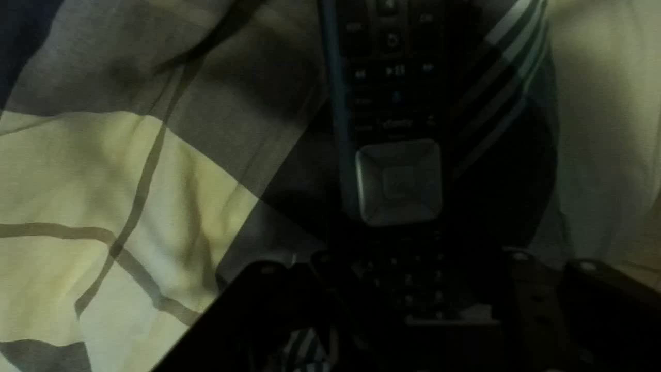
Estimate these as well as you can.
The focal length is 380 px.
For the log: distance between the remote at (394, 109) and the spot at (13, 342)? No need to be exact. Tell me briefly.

About 0.26 metres.

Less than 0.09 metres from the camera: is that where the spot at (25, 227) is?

nope

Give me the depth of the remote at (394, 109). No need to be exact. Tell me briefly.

0.14 metres.

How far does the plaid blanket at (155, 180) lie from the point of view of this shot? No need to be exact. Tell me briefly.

Estimated at 0.20 metres.

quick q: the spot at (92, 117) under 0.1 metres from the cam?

nope

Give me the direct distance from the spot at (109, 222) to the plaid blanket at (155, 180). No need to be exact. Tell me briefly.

About 0.04 metres apart.

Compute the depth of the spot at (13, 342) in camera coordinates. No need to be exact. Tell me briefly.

Close to 0.23 metres.

